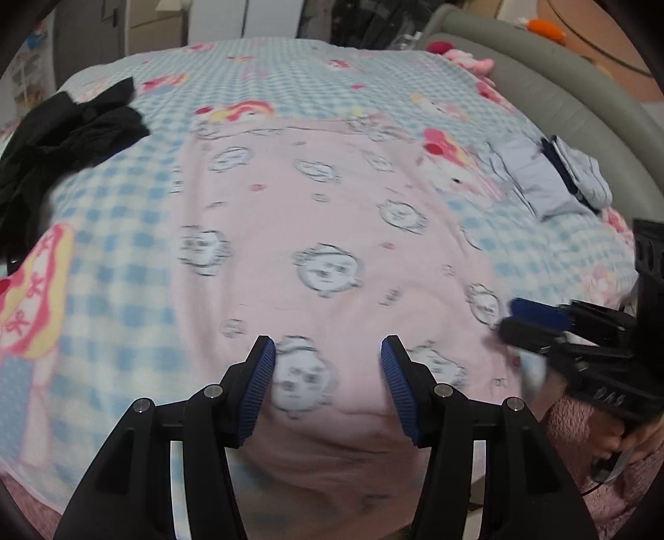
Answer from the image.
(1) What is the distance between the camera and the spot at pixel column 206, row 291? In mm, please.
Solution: 142 millimetres or so.
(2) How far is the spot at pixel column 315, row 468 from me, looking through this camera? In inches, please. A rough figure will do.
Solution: Somewhere near 4 inches.
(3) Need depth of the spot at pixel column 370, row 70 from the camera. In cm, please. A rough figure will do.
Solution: Around 60 centimetres.
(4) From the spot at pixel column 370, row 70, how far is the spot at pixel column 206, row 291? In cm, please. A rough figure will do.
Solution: That's roughly 83 centimetres.
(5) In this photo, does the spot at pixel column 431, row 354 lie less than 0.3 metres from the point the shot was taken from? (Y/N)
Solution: Y.
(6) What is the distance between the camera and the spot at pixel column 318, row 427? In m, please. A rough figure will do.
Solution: 0.11 metres, roughly.
